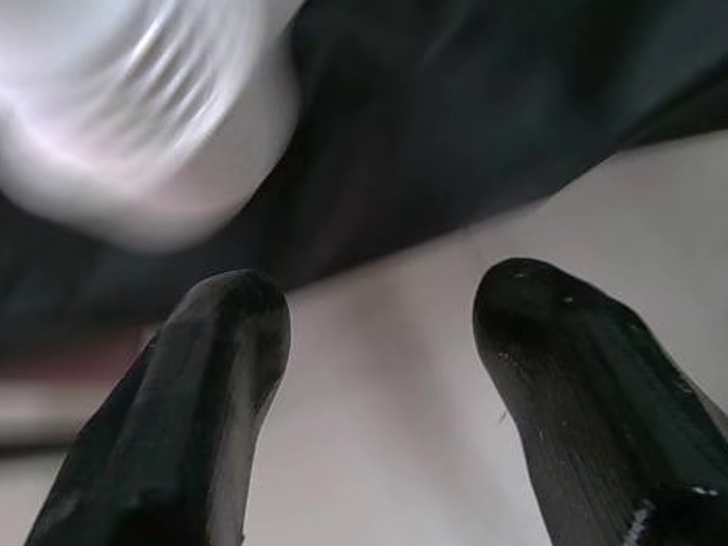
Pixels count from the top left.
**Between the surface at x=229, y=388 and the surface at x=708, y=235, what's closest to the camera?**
The surface at x=229, y=388 sits closer.

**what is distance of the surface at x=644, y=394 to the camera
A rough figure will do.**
0.07 meters, roughly.

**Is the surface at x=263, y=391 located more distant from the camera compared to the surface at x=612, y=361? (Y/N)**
Y

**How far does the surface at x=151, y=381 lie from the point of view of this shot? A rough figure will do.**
The depth is 0.07 meters.

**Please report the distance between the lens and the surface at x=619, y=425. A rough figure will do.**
Around 0.06 meters.

